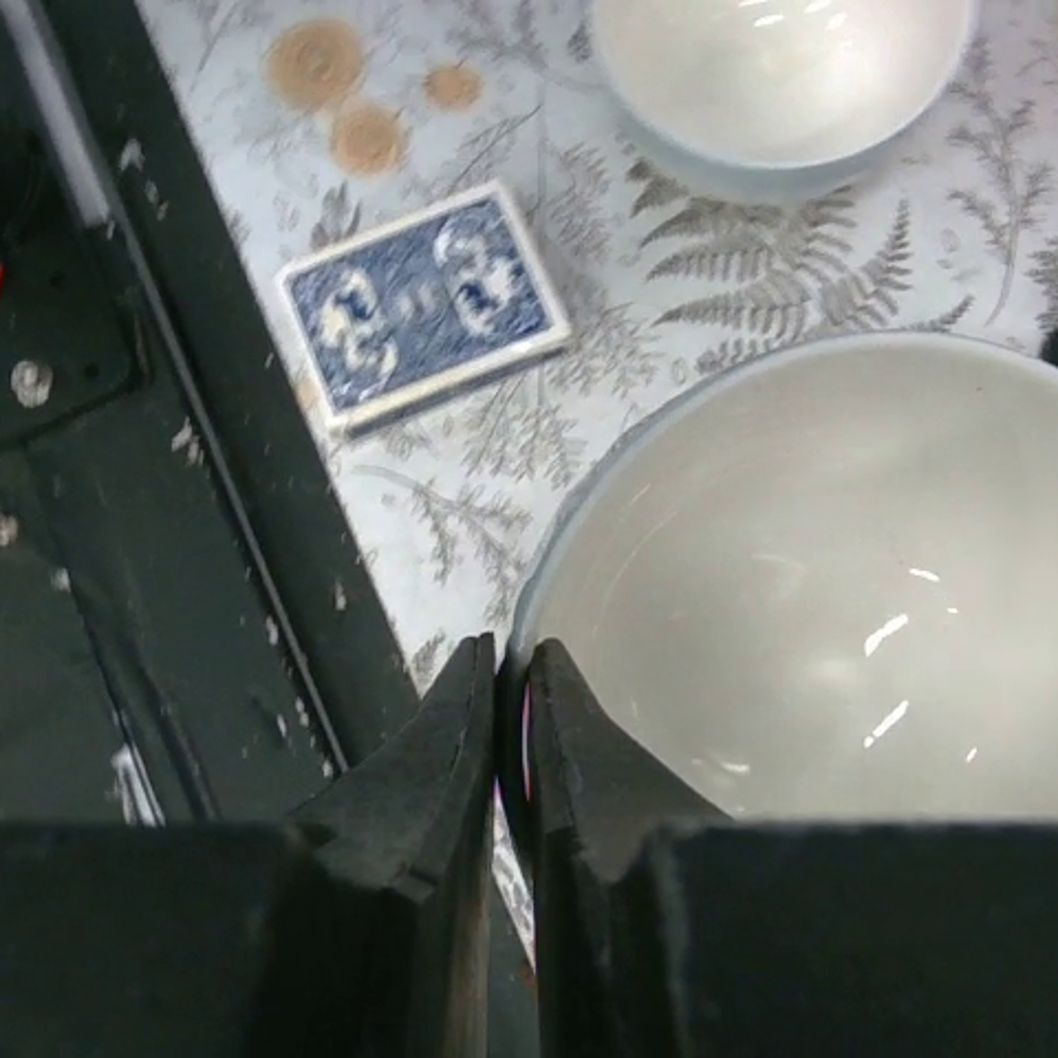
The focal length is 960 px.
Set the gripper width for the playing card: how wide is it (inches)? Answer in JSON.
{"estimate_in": 3.3}
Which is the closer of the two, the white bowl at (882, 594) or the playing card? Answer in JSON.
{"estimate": "white bowl"}
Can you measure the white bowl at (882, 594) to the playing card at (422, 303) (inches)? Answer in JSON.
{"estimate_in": 8.0}
